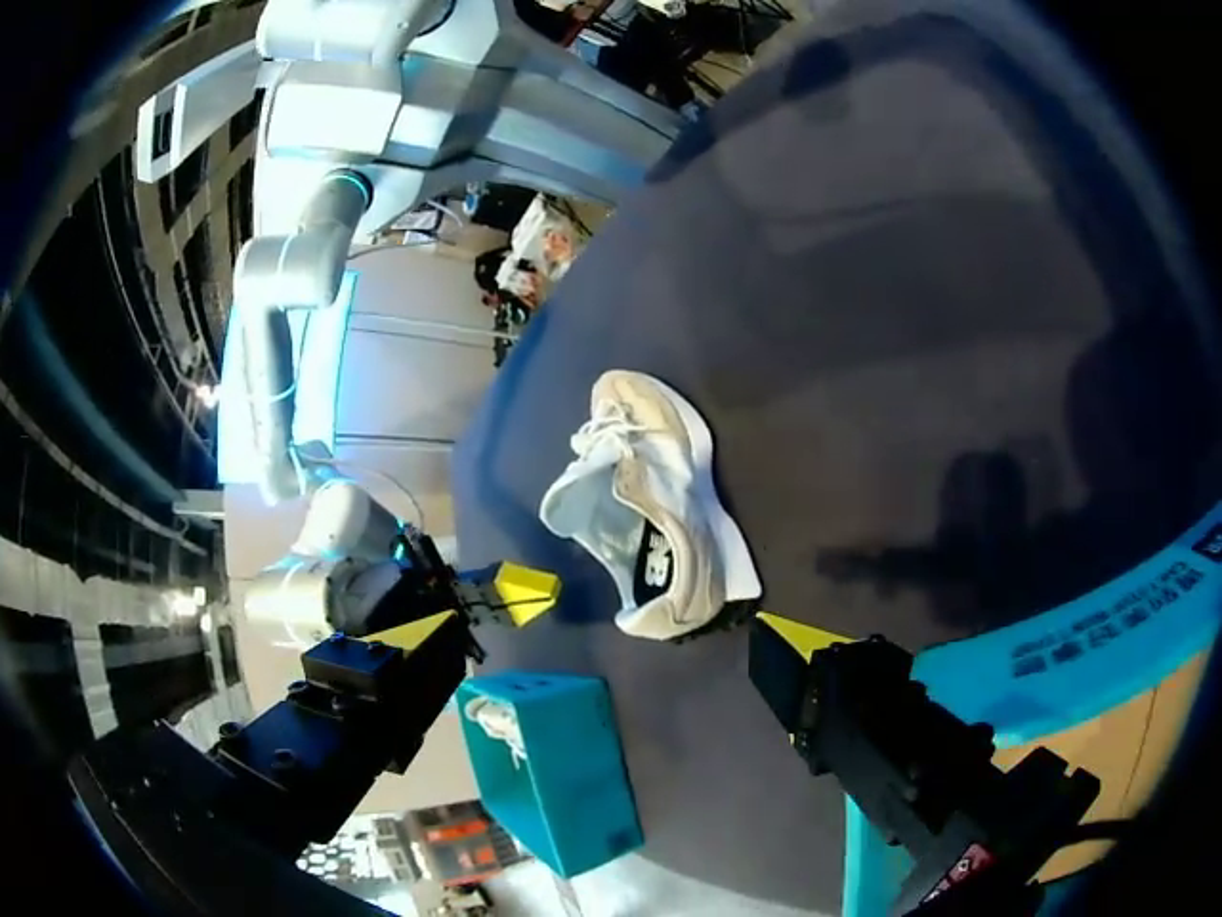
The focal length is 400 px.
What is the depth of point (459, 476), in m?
1.101
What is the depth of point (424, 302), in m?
2.485
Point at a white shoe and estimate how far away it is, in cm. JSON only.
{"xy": [634, 497], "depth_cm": 31.6}
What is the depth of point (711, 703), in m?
0.358
